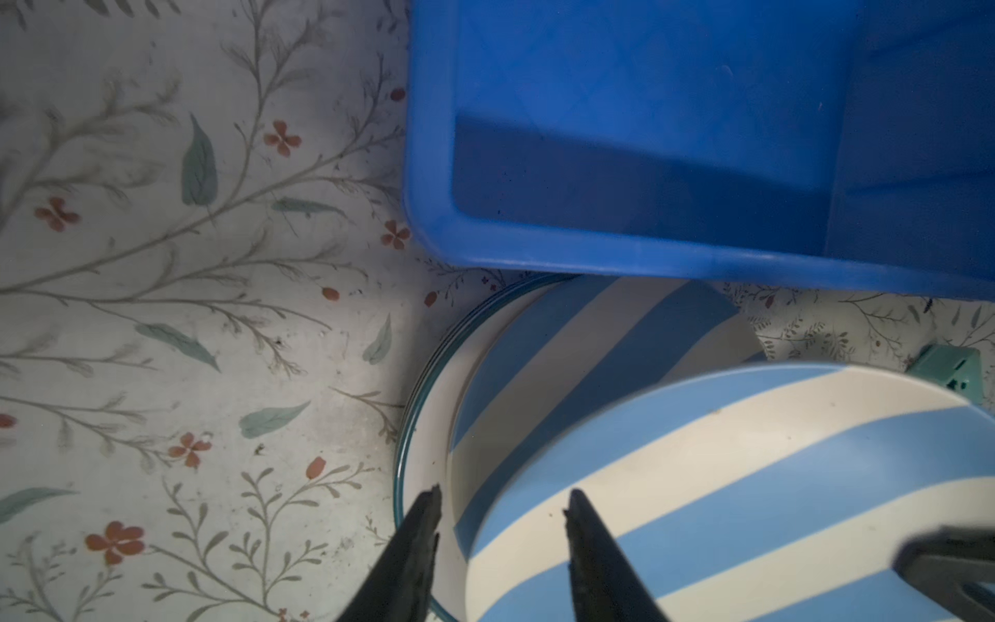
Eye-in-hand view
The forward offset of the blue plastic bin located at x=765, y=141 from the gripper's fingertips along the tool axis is 8.4 inches.
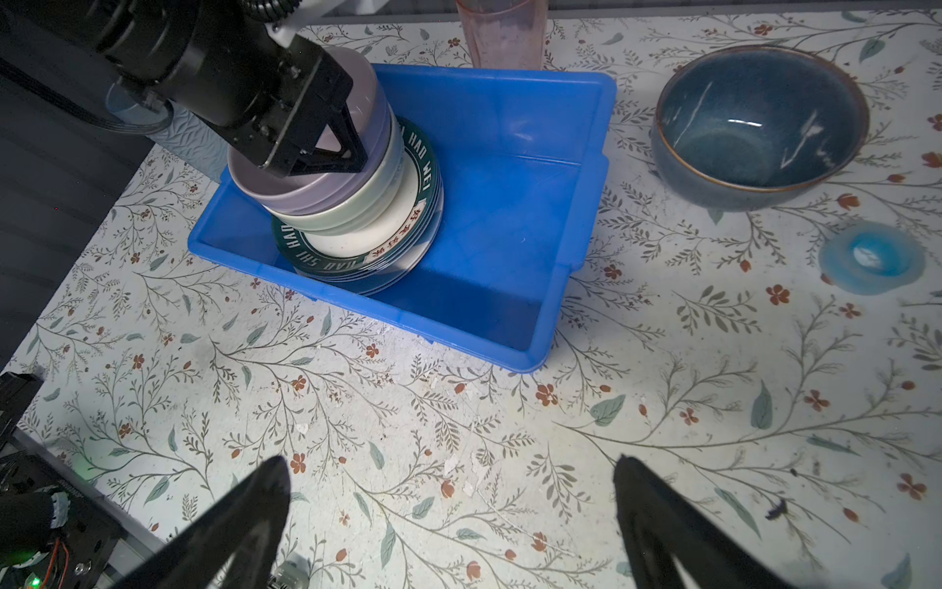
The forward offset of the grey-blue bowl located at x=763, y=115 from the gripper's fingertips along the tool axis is 10.8 inches.
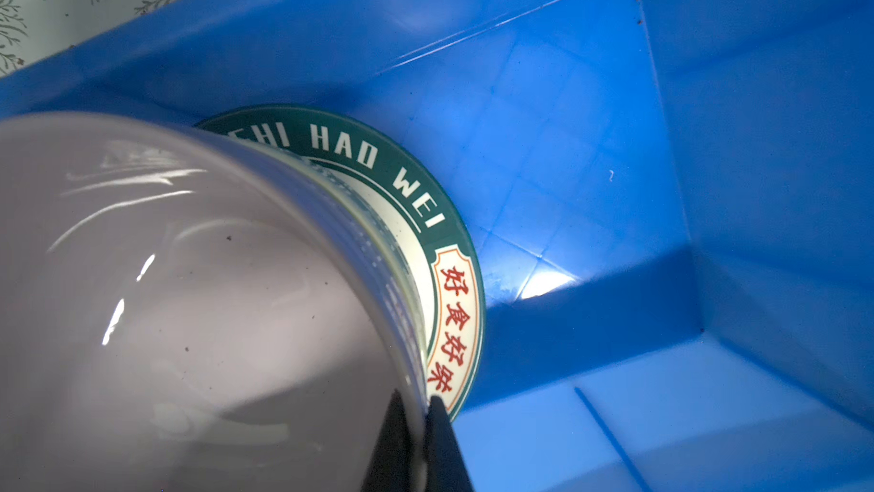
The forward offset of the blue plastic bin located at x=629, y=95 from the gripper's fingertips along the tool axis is 5.5 inches.
